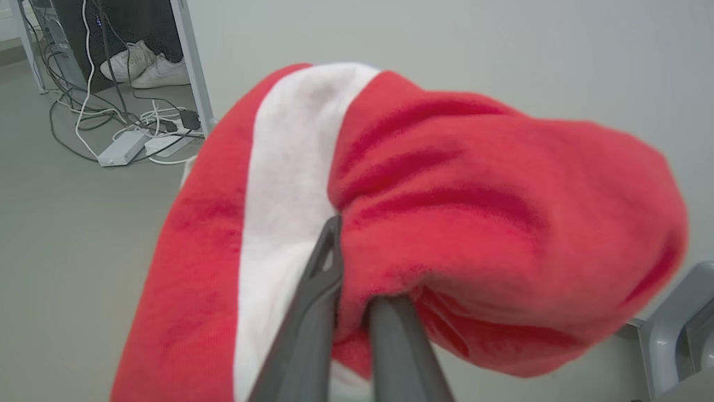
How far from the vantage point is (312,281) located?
0.256 ft

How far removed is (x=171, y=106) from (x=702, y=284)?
1624mm

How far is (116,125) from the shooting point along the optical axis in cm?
127.6

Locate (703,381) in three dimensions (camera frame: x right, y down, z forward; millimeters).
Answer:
(350, 182, 323)

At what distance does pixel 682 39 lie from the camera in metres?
0.36

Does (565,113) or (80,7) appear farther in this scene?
(80,7)

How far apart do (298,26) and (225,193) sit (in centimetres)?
54.8

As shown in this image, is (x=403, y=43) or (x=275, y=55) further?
(x=275, y=55)

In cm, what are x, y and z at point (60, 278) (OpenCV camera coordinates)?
(-63.7, 16.6, 70.6)

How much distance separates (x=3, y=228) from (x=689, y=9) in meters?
1.36

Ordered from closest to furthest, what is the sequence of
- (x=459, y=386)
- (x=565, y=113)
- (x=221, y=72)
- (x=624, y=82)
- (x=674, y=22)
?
(x=674, y=22) < (x=624, y=82) < (x=565, y=113) < (x=459, y=386) < (x=221, y=72)

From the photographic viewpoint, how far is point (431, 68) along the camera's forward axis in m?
0.50

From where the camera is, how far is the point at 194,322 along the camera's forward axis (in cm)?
8.6

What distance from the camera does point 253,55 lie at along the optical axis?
63.7 centimetres

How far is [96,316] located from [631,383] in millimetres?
978

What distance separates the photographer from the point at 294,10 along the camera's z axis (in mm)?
549

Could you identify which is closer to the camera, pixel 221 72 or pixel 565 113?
pixel 565 113

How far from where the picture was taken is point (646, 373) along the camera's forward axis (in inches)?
20.46

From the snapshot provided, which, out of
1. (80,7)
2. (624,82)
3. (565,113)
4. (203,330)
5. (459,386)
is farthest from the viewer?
(80,7)

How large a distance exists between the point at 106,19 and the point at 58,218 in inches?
38.28

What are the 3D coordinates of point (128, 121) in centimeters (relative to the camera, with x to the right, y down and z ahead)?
(-86.1, -29.9, 127.2)

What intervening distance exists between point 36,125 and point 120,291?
107.9cm

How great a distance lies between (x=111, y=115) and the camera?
1.34 m
